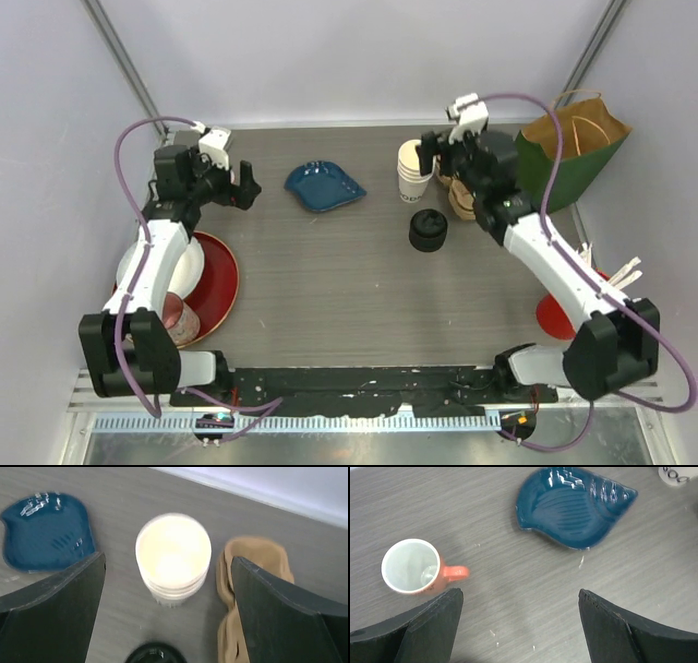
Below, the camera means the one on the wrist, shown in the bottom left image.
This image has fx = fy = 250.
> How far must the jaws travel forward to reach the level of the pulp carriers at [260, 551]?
14.8 cm
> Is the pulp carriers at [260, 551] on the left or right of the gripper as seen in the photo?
right
